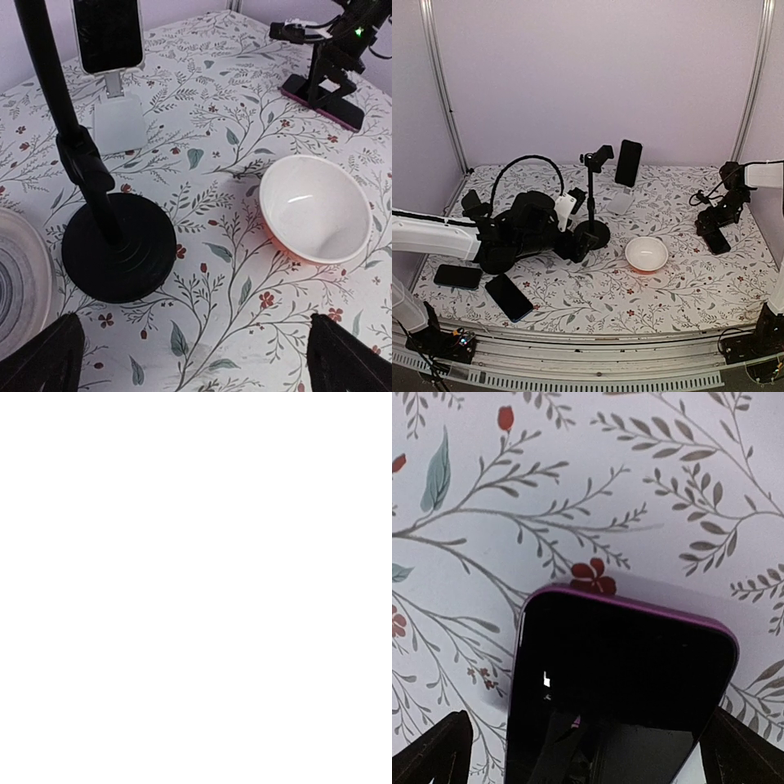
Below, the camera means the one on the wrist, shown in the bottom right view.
left or right of the jaws: the purple case located at <621, 669>
Right, judging by the image.
Robot, how far up or down in your own frame do you need to shift to line up with the purple case located at <621, 669>? In cm, please.
2.8 cm up relative to the gripper axis.
